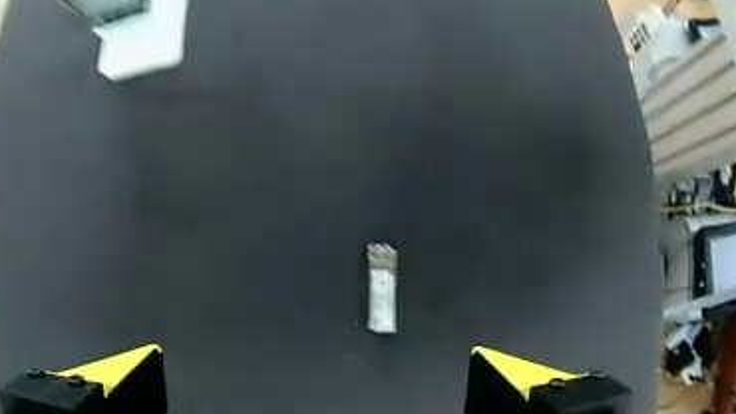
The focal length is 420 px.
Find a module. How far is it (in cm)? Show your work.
Position in the image: (382, 285)
Opposite edges: (381, 243), (381, 333)
Span in pixels = 333 - 243 = 90 px
Real span ≈ 5.8 cm
Distance = focal length × real span / span in pixels = 420 × 5.8 / 90 = 27.1 cm
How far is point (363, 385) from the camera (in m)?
0.25
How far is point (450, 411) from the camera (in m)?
0.24
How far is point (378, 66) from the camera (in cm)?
29.3
